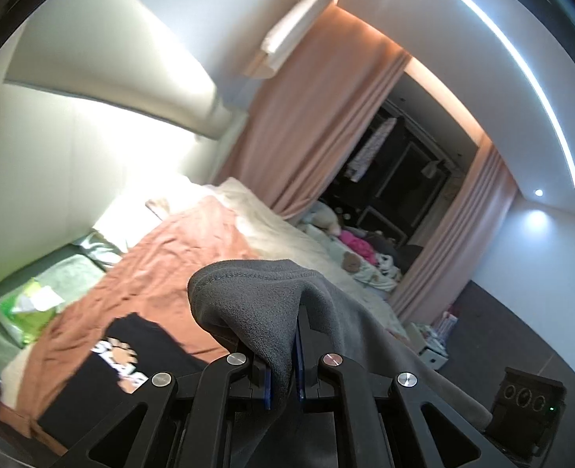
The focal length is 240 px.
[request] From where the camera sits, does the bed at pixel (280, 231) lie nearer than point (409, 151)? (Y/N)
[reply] Y
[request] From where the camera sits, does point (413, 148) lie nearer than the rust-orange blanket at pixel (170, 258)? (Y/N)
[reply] N
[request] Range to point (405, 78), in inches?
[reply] 68.8 inches
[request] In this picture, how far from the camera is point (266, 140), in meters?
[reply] 1.607 meters
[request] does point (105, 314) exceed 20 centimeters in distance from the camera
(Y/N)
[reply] Y
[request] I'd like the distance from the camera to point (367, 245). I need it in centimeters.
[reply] 206.2 centimeters
